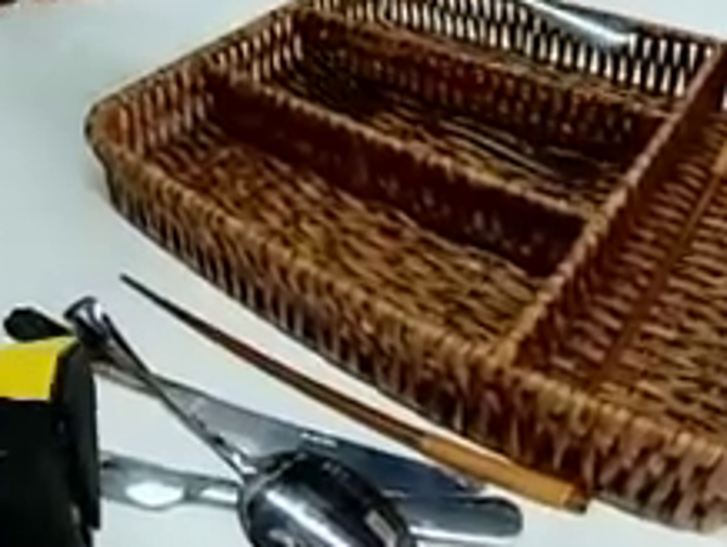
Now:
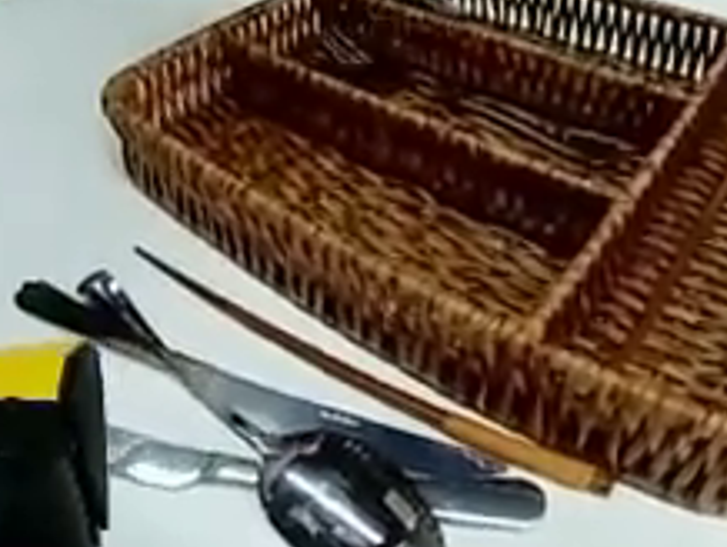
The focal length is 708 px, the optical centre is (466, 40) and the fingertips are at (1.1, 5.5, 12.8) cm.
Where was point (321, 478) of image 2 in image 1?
[300, 498]
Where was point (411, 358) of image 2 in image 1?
[388, 380]
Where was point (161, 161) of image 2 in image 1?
[143, 189]
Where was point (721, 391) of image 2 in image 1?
[699, 407]
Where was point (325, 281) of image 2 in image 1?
[303, 305]
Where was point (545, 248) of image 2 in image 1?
[523, 268]
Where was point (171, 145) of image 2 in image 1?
[153, 173]
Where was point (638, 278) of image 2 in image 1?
[616, 296]
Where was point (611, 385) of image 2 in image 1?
[582, 406]
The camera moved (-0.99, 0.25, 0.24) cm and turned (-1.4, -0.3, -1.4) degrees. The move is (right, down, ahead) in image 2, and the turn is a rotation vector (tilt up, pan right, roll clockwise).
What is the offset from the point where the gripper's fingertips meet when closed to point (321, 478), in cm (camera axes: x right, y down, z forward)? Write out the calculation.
Match in image 1: (300, 498)
Lens distortion: too large to triangulate
Depth ≈ 20.2 cm
Right of the camera ≈ -4.9 cm
Down from the camera ≈ 14.8 cm
From the fingertips = (right, down, depth) - fingertips = (-4.9, 14.8, 20.2) - (1.1, 5.5, 12.8) = (-6.0, 9.3, 7.4) cm
Between the fingers? no
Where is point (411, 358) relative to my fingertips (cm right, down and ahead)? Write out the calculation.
Match in image 1: (388, 380)
Lens distortion: too large to triangulate
Depth ≈ 23.9 cm
Right of the camera ≈ -2.0 cm
Down from the camera ≈ 11.6 cm
From the fingertips = (right, down, depth) - fingertips = (-2.0, 11.6, 23.9) - (1.1, 5.5, 12.8) = (-3.1, 6.1, 11.1) cm
Between the fingers? no
